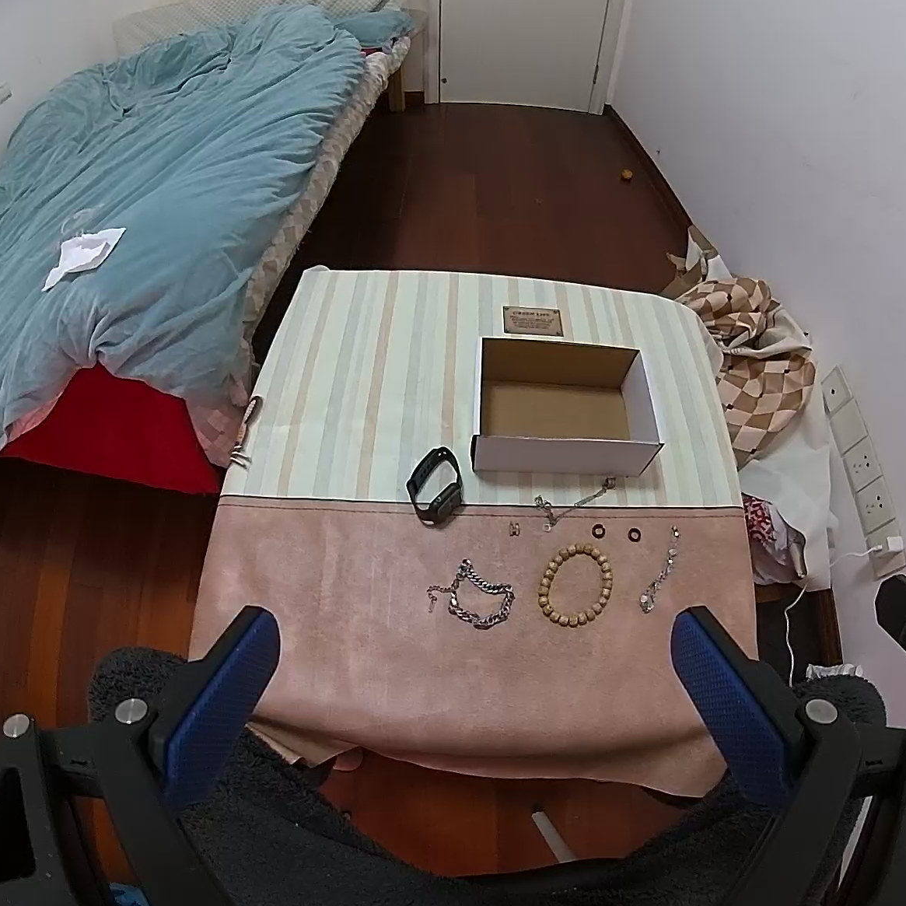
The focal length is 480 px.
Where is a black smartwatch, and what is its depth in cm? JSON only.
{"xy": [449, 498], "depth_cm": 44.5}
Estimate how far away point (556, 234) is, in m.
1.405
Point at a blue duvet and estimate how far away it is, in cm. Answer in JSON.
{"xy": [186, 144], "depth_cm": 62.2}
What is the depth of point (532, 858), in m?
0.639
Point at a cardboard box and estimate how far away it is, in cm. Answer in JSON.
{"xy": [557, 407], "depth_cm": 53.0}
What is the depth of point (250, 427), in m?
0.502
